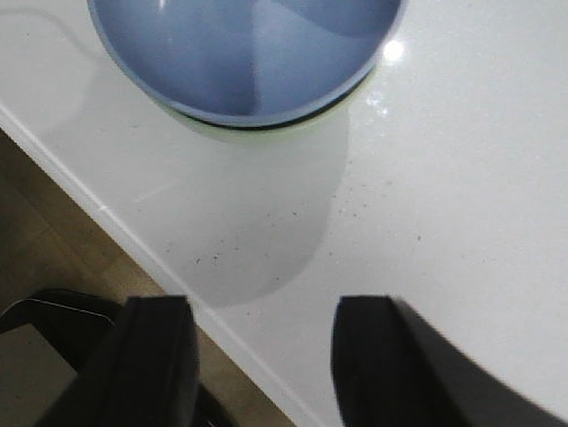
please estimate depth for the point at (336, 66)
Answer:
28.7 cm.
Of the point at (507, 247) and the point at (368, 382), is the latter farther from the camera?
Answer:
No.
What's the distance from my viewpoint to the blue bowl @ (245, 11)?
Answer:
30.6 cm.
Less than 57 cm between the lens and the point at (349, 239)?
Answer:
Yes.
